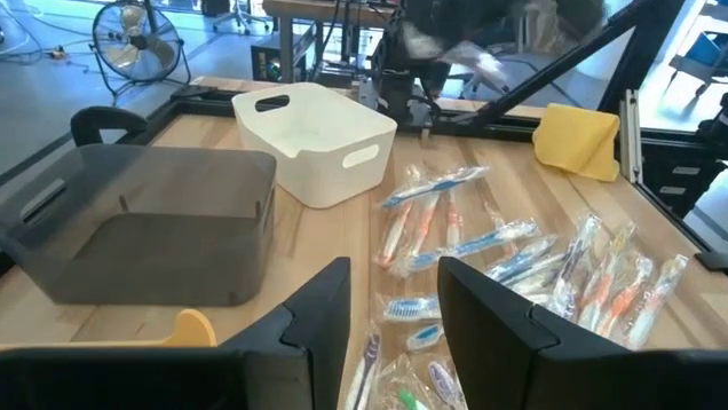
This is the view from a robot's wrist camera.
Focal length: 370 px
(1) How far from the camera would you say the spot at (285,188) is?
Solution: approx. 45.4 cm
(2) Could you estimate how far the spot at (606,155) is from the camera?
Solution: approx. 55.0 cm
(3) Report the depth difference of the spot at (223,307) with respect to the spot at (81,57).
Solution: approx. -303.6 cm
